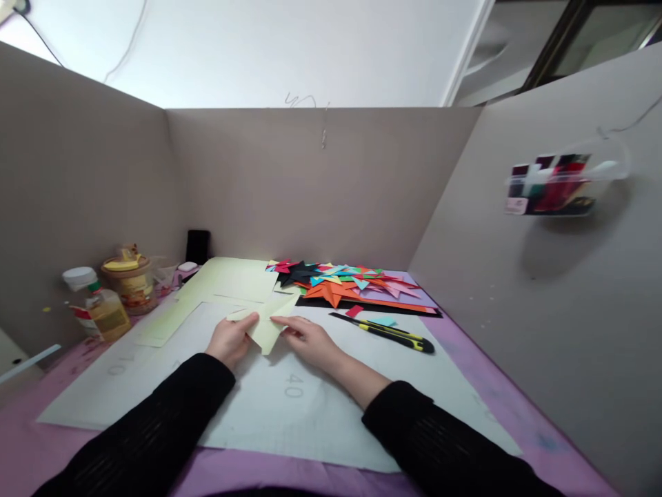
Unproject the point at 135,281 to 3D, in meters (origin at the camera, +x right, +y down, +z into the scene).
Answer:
(-0.403, 0.092, 0.369)

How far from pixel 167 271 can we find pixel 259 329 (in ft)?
1.199

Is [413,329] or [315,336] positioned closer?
[315,336]

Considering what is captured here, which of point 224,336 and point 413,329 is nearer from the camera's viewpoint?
point 224,336

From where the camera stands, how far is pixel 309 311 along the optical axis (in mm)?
534

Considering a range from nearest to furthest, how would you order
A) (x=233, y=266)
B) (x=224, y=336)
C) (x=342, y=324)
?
(x=224, y=336)
(x=342, y=324)
(x=233, y=266)

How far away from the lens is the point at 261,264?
71.2cm

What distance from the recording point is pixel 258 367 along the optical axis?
0.362 metres

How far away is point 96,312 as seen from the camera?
0.983ft

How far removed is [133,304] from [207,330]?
0.188m

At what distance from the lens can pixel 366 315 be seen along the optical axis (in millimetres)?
568

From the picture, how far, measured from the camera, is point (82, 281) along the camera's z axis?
27.3 cm

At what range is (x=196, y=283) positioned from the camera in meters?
0.558

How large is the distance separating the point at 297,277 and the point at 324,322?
196 mm

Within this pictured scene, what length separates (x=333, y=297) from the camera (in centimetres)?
58.4

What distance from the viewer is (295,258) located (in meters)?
0.786

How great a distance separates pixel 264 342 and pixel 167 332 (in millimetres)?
217

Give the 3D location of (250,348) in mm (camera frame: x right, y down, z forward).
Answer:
(-148, 248, 378)

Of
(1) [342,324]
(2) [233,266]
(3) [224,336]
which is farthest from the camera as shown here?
(2) [233,266]

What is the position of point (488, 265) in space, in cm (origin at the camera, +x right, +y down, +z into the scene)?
(30.1, 4.6, 52.5)

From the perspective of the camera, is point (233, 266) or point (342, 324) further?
point (233, 266)

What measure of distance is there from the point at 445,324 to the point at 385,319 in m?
0.148

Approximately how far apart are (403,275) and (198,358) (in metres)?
0.679
